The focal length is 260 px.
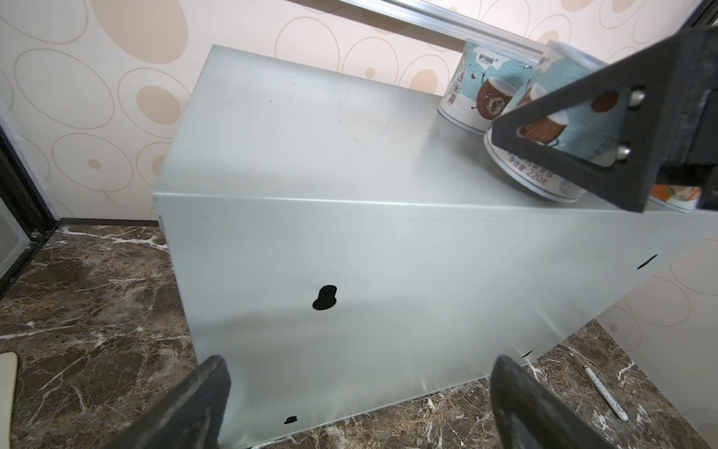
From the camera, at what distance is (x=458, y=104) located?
250 mm

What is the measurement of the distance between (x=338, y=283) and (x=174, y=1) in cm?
43.7

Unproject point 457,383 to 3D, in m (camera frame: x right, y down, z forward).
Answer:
(0.158, 0.239, 0.429)

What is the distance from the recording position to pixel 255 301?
0.143 meters

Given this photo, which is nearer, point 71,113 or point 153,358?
point 153,358

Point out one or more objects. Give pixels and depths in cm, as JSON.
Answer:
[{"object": "white pen-like stick", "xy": [605, 393], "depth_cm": 49.2}, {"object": "counter", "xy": [311, 148], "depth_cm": 14.2}]

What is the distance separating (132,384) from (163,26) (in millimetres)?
446

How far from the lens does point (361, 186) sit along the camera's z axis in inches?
5.07

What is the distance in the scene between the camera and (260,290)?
138 mm

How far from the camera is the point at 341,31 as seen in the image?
0.418 meters

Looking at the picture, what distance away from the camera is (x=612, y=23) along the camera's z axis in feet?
1.689

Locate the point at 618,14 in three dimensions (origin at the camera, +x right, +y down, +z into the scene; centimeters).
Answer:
(50.4, -38.0, 50.6)

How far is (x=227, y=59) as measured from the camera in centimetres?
21.1

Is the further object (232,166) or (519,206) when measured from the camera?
(519,206)

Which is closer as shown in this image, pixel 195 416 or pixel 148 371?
pixel 195 416

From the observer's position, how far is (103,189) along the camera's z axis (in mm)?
479

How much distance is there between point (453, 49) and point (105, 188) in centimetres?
67.7

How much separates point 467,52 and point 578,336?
2.126ft
